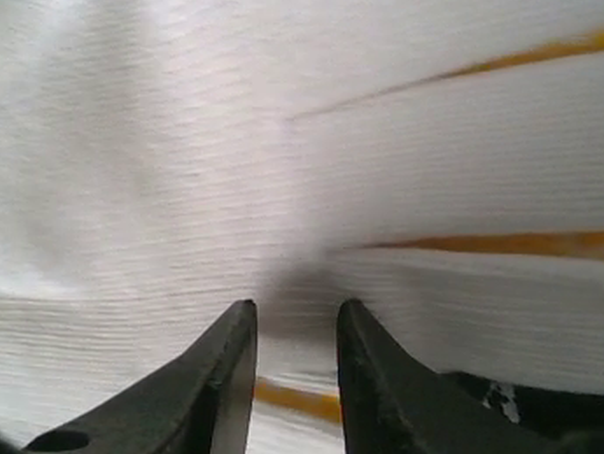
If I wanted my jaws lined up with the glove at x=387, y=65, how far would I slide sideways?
About 1.8 cm to the right, I think.

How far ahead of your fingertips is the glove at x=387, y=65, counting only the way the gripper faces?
It's 3.1 cm.

